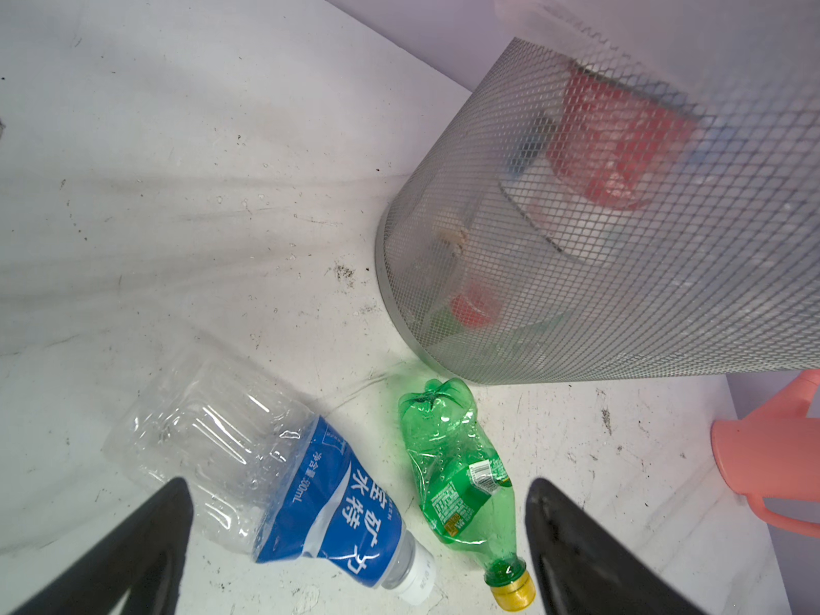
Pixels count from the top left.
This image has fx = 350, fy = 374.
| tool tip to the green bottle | 21.3 centimeters |
